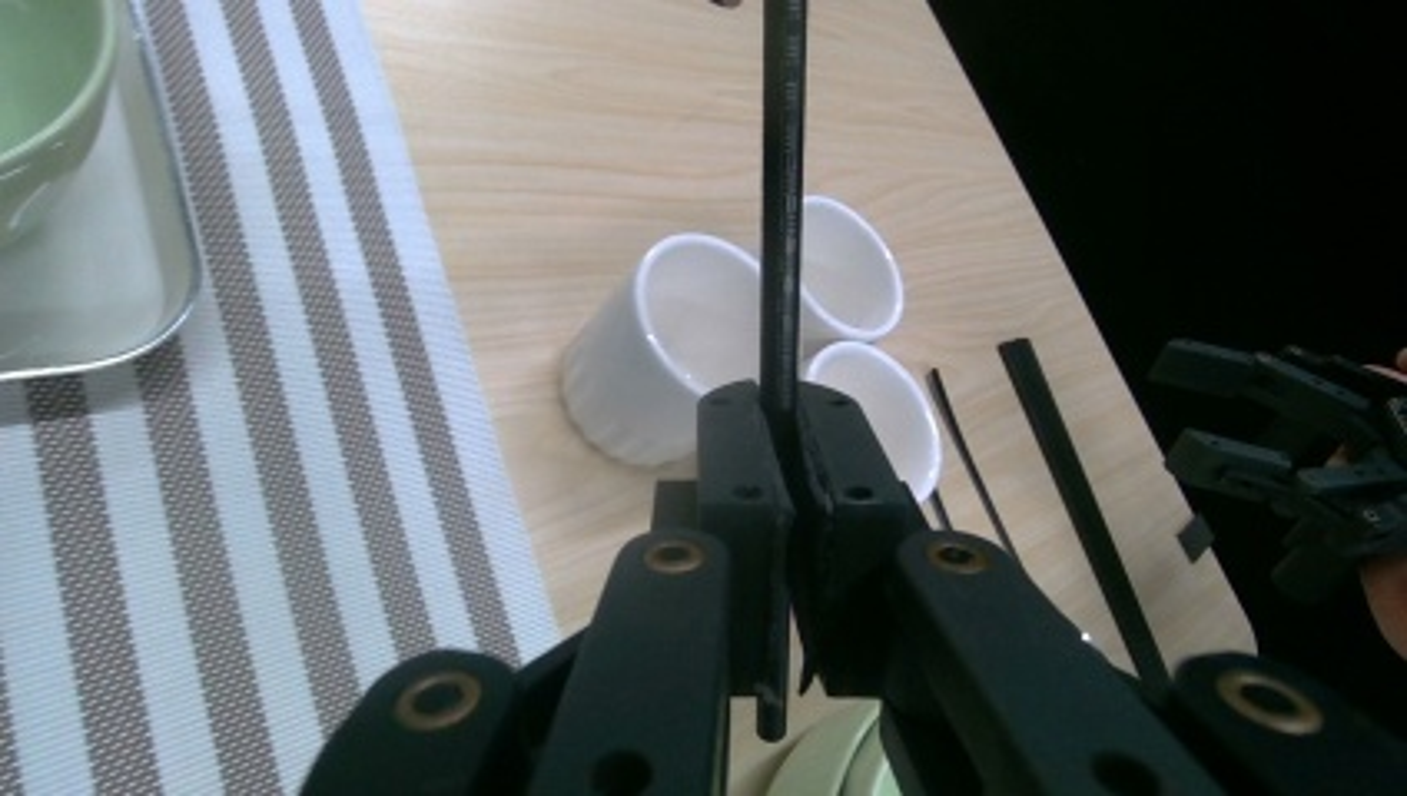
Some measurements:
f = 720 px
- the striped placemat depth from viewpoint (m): 0.195
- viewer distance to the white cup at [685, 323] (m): 0.280
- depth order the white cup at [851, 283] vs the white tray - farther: white cup
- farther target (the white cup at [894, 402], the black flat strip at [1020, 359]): black flat strip
